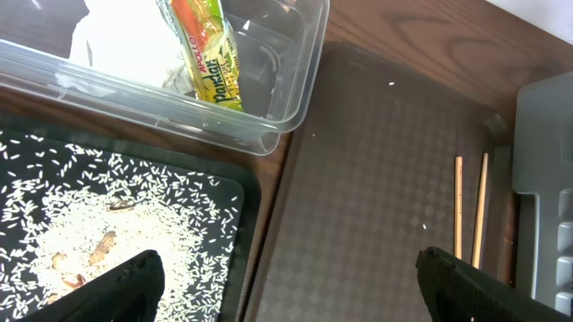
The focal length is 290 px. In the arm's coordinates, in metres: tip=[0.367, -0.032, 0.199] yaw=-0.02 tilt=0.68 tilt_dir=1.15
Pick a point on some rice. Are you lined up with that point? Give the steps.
Rice: pixel (134, 224)
Going straight down, the gripper lands at: (225, 225)
Offset right in the image ≈ -0.082 m
Offset up in the image ≈ 0.001 m
Image right, in the arm's axes = (cos(yaw), sin(yaw)) = (cos(-0.02), sin(-0.02)) = (1.000, -0.020)
Image up, in the arm's axes = (-sin(yaw), cos(yaw)) = (0.020, 1.000)
Move = offset right × image right + offset up × image up = -0.082 × (1.000, -0.020) + 0.001 × (0.020, 1.000) = (-0.082, 0.003) m
Target = tip + move = (0.367, -0.032) + (-0.082, 0.003) = (0.285, -0.029) m
Length of the move = √((-0.082)² + 0.003²) = 0.082 m
Lined up (within 0.02 m)? 0.082 ≥ 0.02, so no
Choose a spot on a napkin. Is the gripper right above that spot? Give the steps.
Napkin: pixel (121, 46)
Going straight down, the gripper lands at: (225, 225)
Offset right in the image ≈ -0.105 m
Offset up in the image ≈ 0.167 m
Image right, in the arm's axes = (cos(yaw), sin(yaw)) = (cos(-0.02), sin(-0.02)) = (1.000, -0.020)
Image up, in the arm's axes = (-sin(yaw), cos(yaw)) = (0.020, 1.000)
Move = offset right × image right + offset up × image up = -0.105 × (1.000, -0.020) + 0.167 × (0.020, 1.000) = (-0.102, 0.169) m
Target = tip + move = (0.367, -0.032) + (-0.102, 0.169) = (0.265, 0.137) m
Length of the move = √((-0.102)² + 0.169²) = 0.197 m
Lined up (within 0.02 m)? 0.197 ≥ 0.02, so no
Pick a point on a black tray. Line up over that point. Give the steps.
Black tray: pixel (223, 187)
Going straight down, the gripper lands at: (225, 225)
Offset right in the image ≈ -0.004 m
Offset up in the image ≈ 0.038 m
Image right, in the arm's axes = (cos(yaw), sin(yaw)) = (cos(-0.02), sin(-0.02)) = (1.000, -0.020)
Image up, in the arm's axes = (-sin(yaw), cos(yaw)) = (0.020, 1.000)
Move = offset right × image right + offset up × image up = -0.004 × (1.000, -0.020) + 0.038 × (0.020, 1.000) = (-0.003, 0.038) m
Target = tip + move = (0.367, -0.032) + (-0.003, 0.038) = (0.364, 0.006) m
Length of the move = √((-0.003)² + 0.038²) = 0.038 m
Already lined up (within 0.02 m)? 0.038 ≥ 0.02, so no
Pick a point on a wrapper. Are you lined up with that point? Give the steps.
Wrapper: pixel (200, 58)
Going straight down, the gripper lands at: (225, 225)
Offset right in the image ≈ -0.033 m
Offset up in the image ≈ 0.155 m
Image right, in the arm's axes = (cos(yaw), sin(yaw)) = (cos(-0.02), sin(-0.02)) = (1.000, -0.020)
Image up, in the arm's axes = (-sin(yaw), cos(yaw)) = (0.020, 1.000)
Move = offset right × image right + offset up × image up = -0.033 × (1.000, -0.020) + 0.155 × (0.020, 1.000) = (-0.030, 0.156) m
Target = tip + move = (0.367, -0.032) + (-0.030, 0.156) = (0.337, 0.124) m
Length of the move = √((-0.030)² + 0.156²) = 0.159 m
Lined up (within 0.02 m)? 0.159 ≥ 0.02, so no
